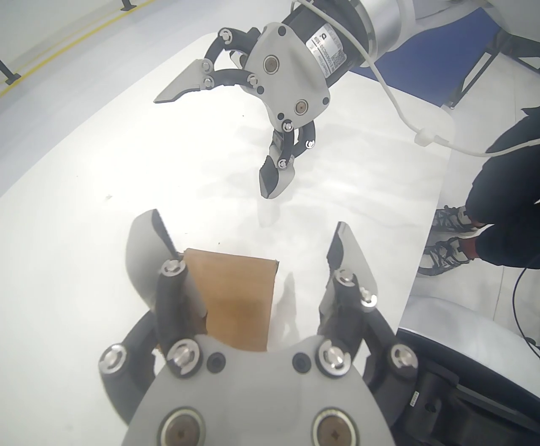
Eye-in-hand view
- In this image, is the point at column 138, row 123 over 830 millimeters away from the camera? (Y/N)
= N
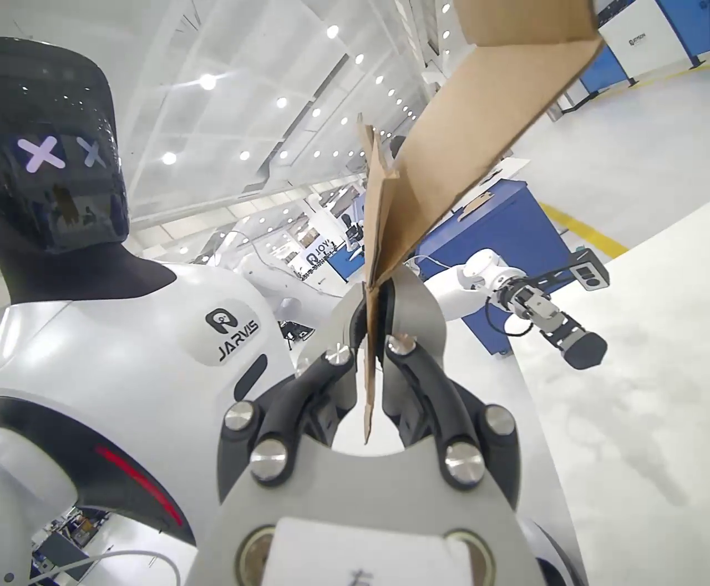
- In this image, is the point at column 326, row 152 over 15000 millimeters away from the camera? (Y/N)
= N
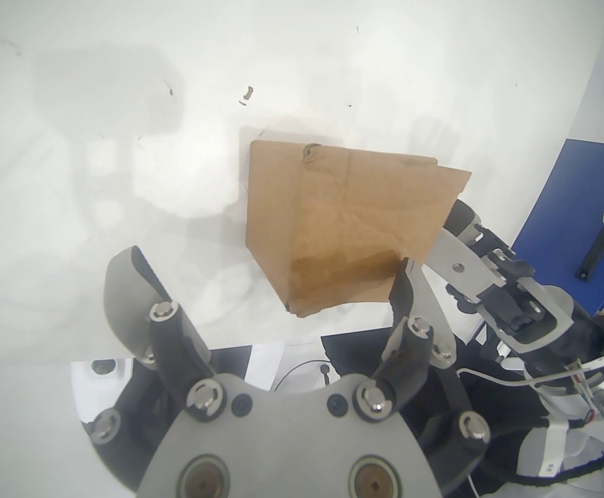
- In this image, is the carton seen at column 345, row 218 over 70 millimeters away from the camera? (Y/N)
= Y
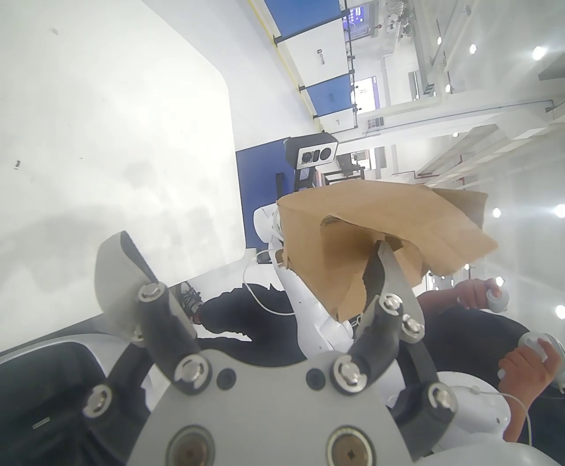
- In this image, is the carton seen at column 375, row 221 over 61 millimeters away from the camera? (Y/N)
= Y
